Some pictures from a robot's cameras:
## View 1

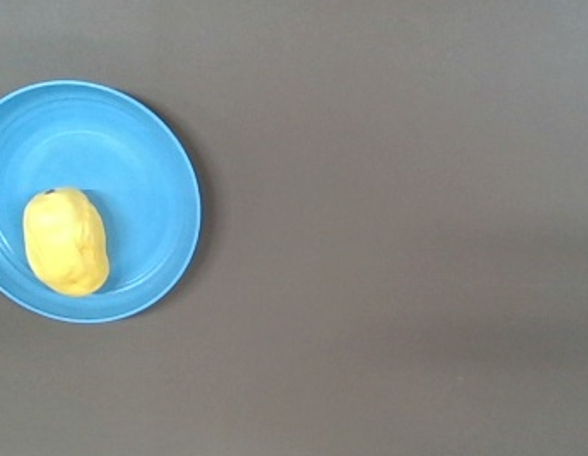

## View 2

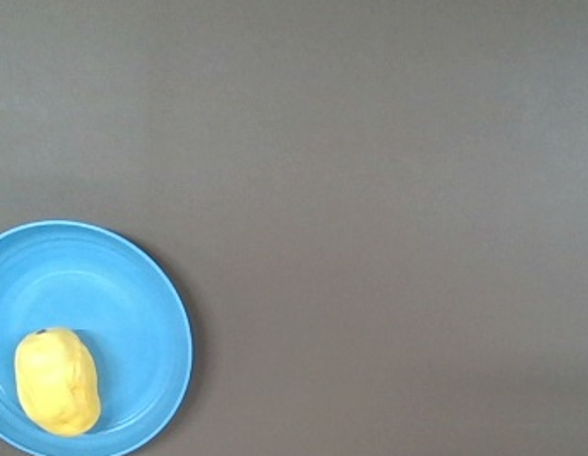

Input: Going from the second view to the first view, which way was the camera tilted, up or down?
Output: Down.
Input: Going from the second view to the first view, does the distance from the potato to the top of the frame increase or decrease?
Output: Decrease.
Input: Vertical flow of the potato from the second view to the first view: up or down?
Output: Up.
